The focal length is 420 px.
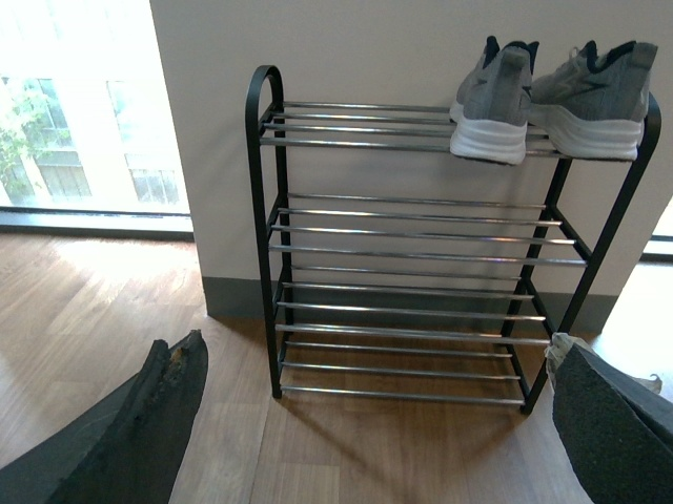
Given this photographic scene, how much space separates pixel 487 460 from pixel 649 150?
499mm

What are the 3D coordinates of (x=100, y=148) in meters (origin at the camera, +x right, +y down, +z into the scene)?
(-0.705, -0.328, 1.247)

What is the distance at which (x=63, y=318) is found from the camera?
0.932m

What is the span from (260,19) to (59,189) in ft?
3.561

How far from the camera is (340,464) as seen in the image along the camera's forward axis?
66.0 cm

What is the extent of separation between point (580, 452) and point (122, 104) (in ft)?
4.422

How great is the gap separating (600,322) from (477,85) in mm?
696

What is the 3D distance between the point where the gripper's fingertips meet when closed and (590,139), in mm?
446

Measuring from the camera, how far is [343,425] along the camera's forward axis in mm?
715

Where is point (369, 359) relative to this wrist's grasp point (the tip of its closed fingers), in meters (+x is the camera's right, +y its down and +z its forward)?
(0.058, 0.180, 0.731)

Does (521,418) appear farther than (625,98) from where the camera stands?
Yes

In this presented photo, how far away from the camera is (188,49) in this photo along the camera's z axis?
612mm

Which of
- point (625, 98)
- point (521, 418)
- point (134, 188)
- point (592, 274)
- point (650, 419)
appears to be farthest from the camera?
point (134, 188)

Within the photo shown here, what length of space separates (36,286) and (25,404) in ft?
1.354

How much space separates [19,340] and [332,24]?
0.878 metres

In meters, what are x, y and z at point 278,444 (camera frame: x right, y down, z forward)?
(-0.095, 0.306, 0.685)

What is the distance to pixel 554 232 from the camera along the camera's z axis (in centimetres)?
74.3

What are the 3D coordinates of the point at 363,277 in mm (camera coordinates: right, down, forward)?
(56, 40, 860)

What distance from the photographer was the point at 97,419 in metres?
0.069

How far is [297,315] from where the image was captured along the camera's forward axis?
916mm

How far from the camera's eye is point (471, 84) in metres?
0.474

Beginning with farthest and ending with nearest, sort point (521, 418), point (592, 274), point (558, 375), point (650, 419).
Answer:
point (521, 418) > point (592, 274) > point (558, 375) > point (650, 419)

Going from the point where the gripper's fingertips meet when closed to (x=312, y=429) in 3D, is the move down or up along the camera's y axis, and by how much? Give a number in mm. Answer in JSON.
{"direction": "down", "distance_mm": 269}

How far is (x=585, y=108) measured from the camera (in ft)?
1.420

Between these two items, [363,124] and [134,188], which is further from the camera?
[134,188]

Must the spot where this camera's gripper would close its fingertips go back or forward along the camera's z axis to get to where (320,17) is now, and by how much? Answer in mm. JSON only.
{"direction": "forward", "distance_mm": 471}

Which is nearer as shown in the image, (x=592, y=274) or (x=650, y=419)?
(x=650, y=419)
